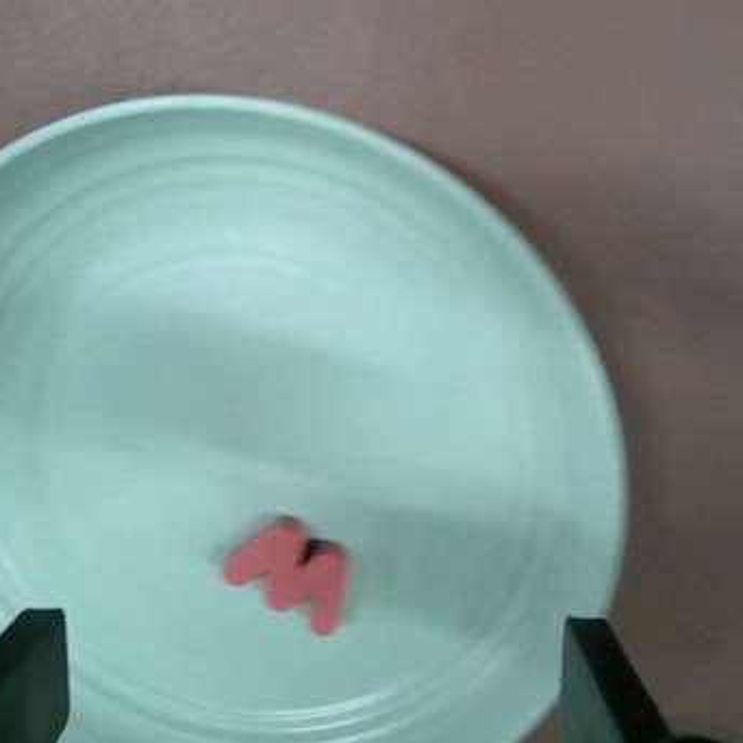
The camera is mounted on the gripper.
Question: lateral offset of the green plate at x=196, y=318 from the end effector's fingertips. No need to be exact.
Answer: My estimate is 4 centimeters to the left.

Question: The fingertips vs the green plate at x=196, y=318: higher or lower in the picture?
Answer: The fingertips are lower in the picture.

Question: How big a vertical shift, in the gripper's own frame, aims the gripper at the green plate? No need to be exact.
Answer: Go 6 centimeters up.

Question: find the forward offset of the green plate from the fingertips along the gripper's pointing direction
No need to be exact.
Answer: Around 7 centimeters forward.

